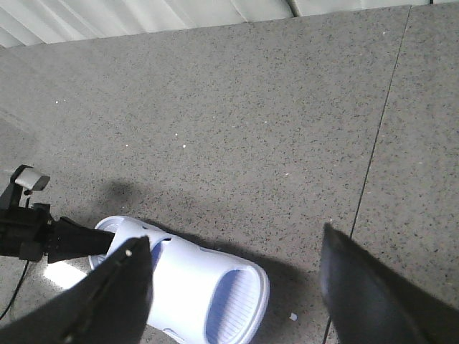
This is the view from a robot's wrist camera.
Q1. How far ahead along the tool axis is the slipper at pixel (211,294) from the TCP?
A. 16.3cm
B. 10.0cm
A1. A

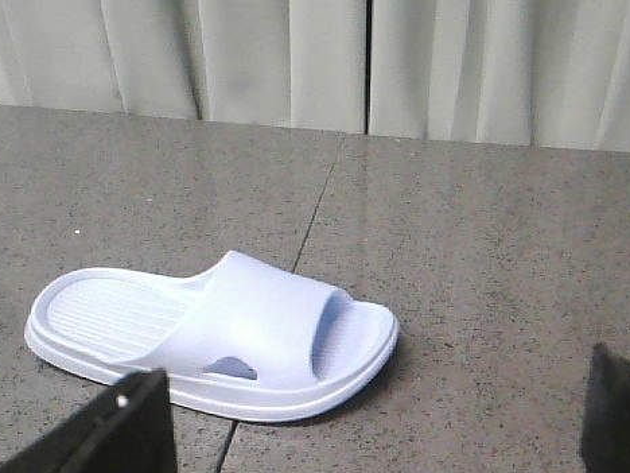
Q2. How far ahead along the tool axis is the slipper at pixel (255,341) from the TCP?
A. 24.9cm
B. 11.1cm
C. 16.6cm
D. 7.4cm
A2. A

